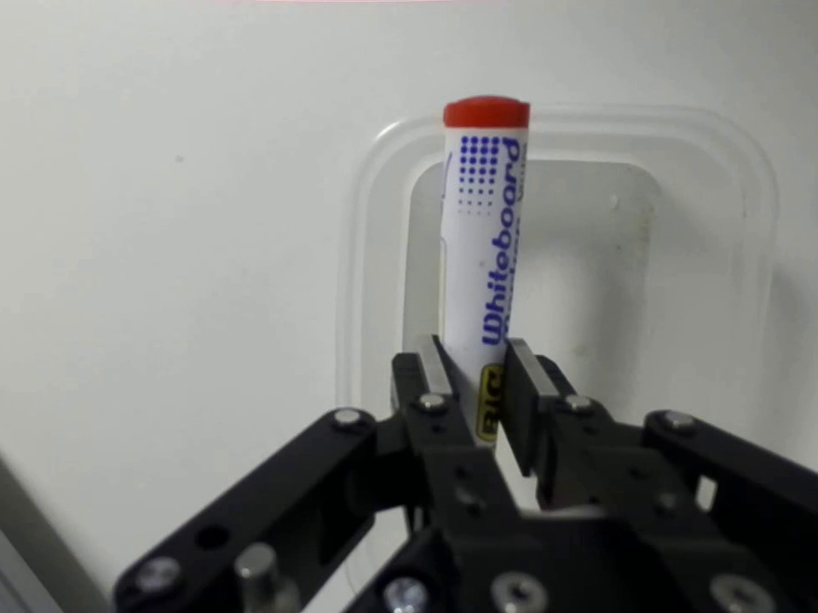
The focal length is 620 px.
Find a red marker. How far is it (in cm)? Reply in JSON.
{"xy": [486, 254], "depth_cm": 15.0}
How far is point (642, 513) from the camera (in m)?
0.093
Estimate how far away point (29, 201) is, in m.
0.252
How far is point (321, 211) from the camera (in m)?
0.234
